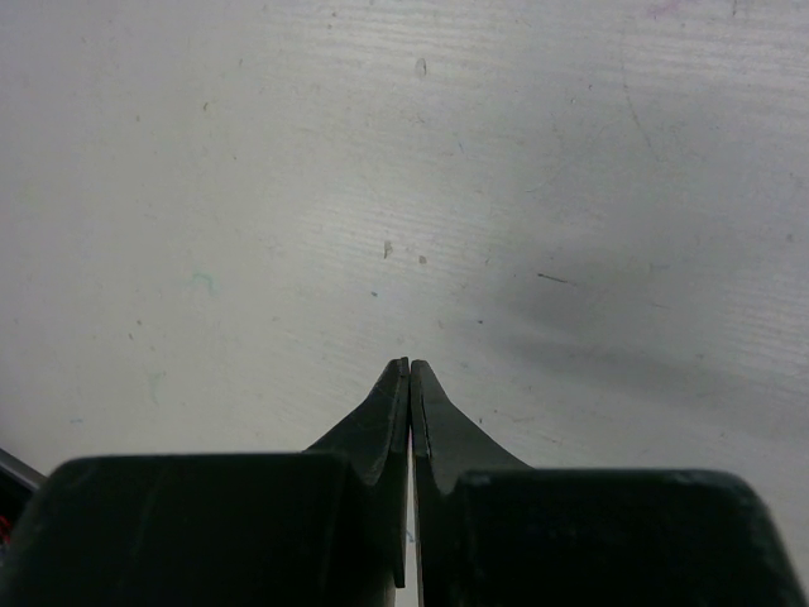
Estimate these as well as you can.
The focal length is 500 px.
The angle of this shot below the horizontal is 57 deg.
